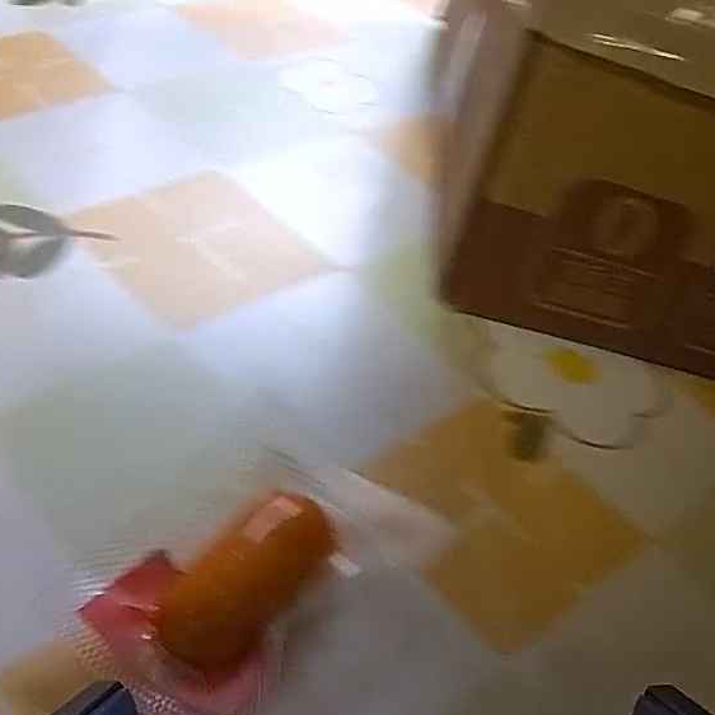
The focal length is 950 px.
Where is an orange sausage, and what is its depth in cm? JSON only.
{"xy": [275, 546], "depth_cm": 17.0}
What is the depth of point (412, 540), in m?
0.20
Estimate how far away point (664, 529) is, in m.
0.22
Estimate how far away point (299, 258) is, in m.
0.25
